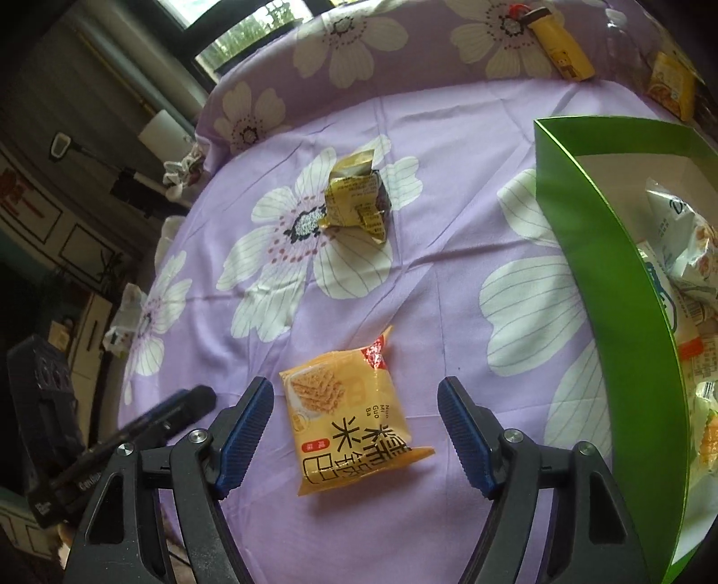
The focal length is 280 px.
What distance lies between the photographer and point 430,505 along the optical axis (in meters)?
0.119

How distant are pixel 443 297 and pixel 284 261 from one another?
0.534 ft

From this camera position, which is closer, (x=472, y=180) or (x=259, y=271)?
(x=472, y=180)

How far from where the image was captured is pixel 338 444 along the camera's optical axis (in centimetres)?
12.9

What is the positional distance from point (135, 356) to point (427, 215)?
0.442 meters

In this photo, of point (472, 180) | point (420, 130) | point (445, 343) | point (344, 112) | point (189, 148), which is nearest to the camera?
point (445, 343)

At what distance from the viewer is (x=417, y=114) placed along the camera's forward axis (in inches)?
11.73

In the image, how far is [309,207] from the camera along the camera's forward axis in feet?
0.969

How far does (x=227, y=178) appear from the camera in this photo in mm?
458

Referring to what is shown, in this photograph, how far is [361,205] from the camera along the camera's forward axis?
21.4 centimetres

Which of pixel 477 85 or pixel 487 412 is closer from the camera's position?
pixel 487 412

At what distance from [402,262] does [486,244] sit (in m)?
0.065

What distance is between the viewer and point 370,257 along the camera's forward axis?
0.223m

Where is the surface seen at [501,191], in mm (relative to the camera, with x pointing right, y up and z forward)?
(116, 93, 186)

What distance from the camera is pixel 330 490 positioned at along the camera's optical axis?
5.74 inches

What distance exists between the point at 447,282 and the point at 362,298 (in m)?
0.063

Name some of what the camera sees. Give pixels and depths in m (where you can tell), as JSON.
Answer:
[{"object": "green box", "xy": [597, 279]}, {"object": "orange rice-cracker packet", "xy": [354, 413], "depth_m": 0.136}, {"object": "crumpled gold wrapper", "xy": [356, 197], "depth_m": 0.209}, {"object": "bed", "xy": [448, 287], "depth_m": 0.180}]

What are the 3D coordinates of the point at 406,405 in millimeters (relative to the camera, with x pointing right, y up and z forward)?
(29, -58, 156)
